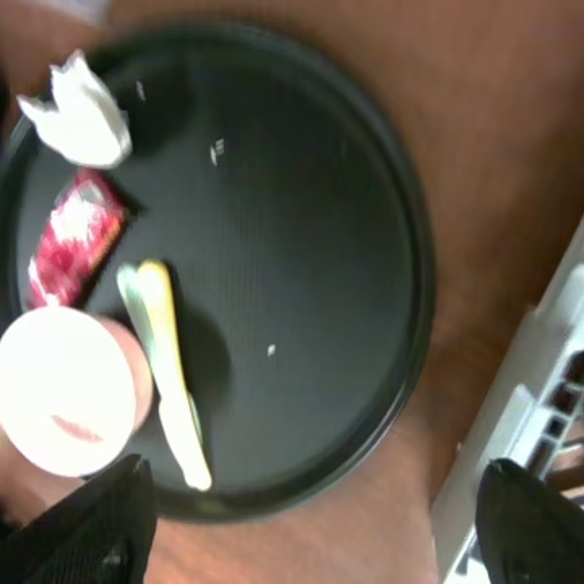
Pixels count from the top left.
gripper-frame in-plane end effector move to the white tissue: left: 7 inches and up: 1 inch
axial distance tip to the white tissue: 12 inches
